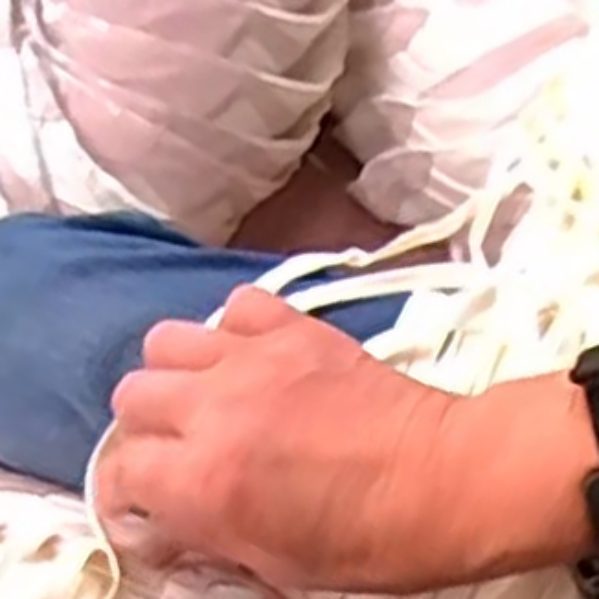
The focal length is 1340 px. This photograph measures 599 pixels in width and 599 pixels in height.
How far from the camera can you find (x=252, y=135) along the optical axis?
0.83m

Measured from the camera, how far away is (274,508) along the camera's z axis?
358mm

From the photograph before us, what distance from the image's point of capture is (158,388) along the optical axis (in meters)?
0.39

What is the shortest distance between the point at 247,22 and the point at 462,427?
19.72 inches

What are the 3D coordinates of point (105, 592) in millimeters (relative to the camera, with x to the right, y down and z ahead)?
(-60, 90, 402)

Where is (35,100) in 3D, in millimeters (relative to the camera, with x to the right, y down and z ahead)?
(-154, -115, 802)

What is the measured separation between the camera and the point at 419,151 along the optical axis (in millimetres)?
841

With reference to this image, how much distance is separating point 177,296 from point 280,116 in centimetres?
40.6

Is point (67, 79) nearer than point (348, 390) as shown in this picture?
No

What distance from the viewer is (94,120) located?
80.1 cm

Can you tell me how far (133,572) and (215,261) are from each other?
0.376ft

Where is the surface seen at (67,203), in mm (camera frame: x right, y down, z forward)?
(-136, -56, 798)

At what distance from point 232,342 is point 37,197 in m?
0.44

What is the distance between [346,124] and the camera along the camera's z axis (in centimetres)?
93.7

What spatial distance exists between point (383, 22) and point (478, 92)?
108 millimetres

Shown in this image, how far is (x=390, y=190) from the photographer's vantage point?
907 millimetres

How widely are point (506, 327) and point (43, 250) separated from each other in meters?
0.16

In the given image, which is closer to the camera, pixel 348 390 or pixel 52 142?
pixel 348 390

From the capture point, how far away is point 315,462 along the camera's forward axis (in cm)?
35.9

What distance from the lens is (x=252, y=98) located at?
0.83 m
